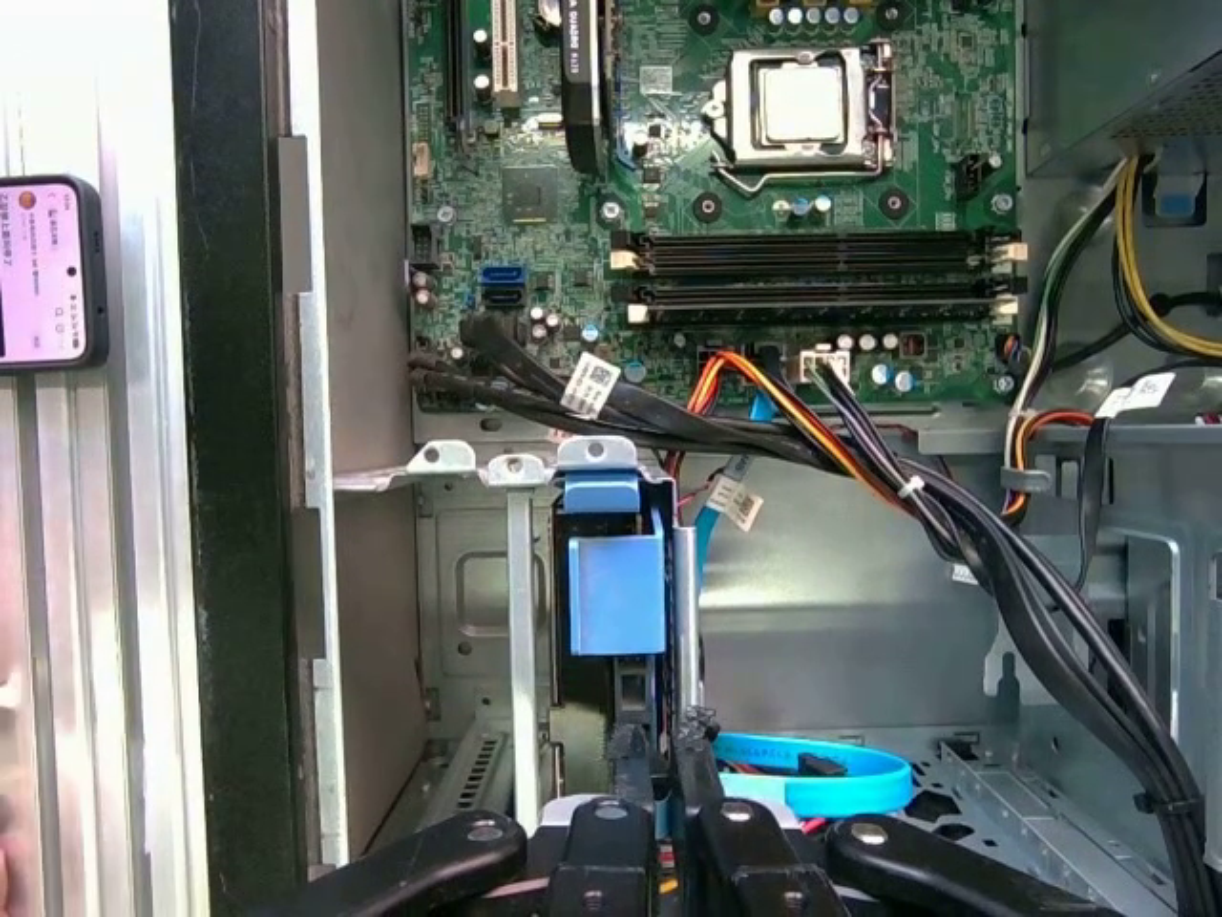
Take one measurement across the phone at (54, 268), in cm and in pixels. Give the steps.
Real size ≈ 7.8 cm
Edges: (54, 176), (54, 367)
Apparent size = 367 - 176 = 191 px
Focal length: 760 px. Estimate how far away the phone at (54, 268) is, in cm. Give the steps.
Depth = focal length · real size / apparent size = 760 · 7.8 / 191 = 31.0 cm
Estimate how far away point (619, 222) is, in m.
0.303
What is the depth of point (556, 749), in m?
0.174
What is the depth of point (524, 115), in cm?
30.1
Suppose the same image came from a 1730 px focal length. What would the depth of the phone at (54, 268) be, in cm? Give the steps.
Depth = focal length · real size / apparent size = 1730 · 7.8 / 191 = 70.6 cm
